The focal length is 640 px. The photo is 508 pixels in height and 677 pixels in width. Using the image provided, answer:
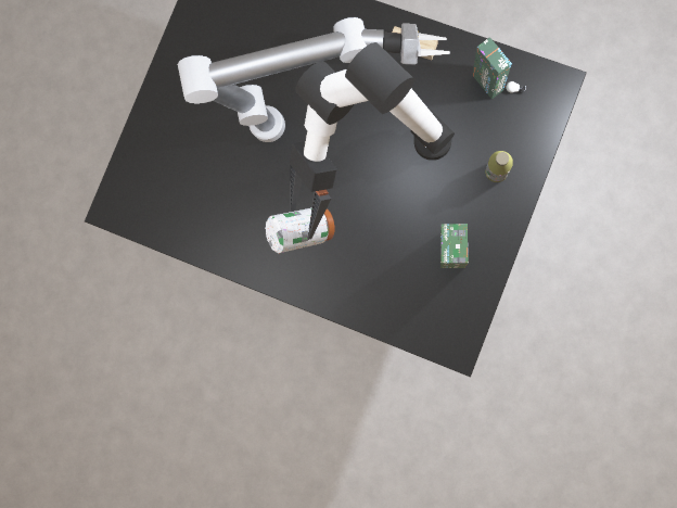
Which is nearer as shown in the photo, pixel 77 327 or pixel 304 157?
pixel 304 157

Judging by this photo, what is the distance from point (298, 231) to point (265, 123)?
0.443 metres

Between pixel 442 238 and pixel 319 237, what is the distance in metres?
0.306

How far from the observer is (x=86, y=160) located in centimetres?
258.3

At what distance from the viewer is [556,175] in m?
2.301

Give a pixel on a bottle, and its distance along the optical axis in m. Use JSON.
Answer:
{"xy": [499, 166], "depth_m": 1.483}

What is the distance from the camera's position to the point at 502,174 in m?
1.504

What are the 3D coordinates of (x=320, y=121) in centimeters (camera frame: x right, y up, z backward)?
(-3.1, 23.2, -111.7)

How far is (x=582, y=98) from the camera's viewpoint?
2312mm

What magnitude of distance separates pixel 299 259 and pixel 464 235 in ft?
1.473

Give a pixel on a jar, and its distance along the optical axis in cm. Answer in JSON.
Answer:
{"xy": [296, 230], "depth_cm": 128.0}

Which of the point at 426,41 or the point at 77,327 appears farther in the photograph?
the point at 77,327

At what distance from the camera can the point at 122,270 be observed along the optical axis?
2.519 m

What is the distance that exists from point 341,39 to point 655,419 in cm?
171.4

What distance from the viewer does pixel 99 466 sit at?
2461 mm

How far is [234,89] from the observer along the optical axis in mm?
1427

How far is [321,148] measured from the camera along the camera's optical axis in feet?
3.826

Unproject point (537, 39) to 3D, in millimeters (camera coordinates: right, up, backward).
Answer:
(750, 808, -2357)

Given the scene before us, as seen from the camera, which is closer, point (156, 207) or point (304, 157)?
point (304, 157)

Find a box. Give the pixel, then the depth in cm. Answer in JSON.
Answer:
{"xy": [454, 245], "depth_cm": 143.9}
